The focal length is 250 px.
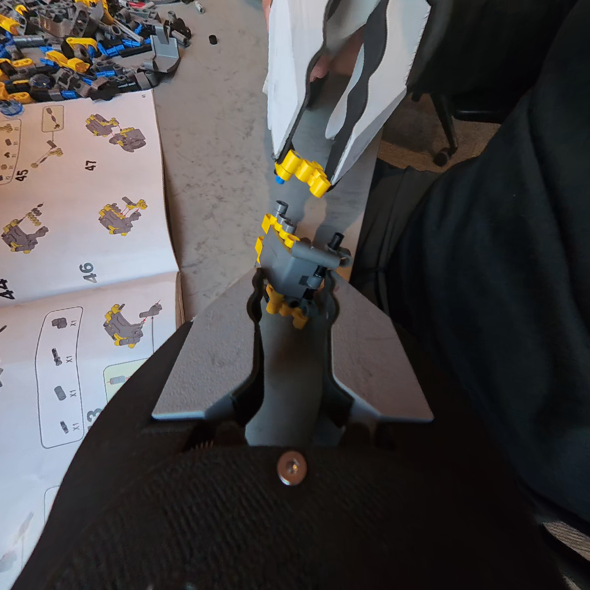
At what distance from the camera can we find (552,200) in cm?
15.0

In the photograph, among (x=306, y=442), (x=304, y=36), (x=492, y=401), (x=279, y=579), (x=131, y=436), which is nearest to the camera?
(x=279, y=579)

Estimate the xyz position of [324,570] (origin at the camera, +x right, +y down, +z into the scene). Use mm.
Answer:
(5, 43, 38)

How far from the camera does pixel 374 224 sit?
30.3cm

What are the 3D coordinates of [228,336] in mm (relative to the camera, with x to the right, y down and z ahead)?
(-23, 15, 87)

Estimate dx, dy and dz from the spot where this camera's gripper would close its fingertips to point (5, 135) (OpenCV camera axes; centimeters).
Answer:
(-22.4, -10.8, 4.0)

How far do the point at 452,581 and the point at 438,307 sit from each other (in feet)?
0.66

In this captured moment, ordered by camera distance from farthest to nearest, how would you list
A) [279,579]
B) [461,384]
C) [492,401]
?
[461,384], [492,401], [279,579]

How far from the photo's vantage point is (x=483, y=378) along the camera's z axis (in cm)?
17.6

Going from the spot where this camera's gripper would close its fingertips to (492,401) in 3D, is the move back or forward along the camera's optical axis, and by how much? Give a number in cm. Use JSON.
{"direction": "forward", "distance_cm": 2.1}

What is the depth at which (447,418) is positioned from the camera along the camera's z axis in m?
0.06

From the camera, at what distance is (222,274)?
167 mm

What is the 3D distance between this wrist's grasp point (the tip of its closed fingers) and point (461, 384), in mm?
162

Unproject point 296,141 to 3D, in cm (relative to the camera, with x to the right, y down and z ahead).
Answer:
(0.2, -12.9, 20.8)

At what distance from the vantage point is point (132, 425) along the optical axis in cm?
6.1

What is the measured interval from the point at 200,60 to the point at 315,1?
19.0 centimetres

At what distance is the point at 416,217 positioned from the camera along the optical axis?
10.46 inches

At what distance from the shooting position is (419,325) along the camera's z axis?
232 mm

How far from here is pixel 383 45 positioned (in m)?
0.12

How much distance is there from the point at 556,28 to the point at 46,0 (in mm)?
471

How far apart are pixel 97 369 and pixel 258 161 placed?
179mm

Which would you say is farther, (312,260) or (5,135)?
(5,135)

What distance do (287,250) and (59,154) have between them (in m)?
0.21

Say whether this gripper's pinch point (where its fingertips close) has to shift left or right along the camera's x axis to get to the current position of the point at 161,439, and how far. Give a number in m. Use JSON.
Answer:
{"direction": "left", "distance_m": 0.031}

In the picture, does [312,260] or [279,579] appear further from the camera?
[312,260]

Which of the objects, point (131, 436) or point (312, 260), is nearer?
point (131, 436)

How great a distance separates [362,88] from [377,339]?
4.78 inches
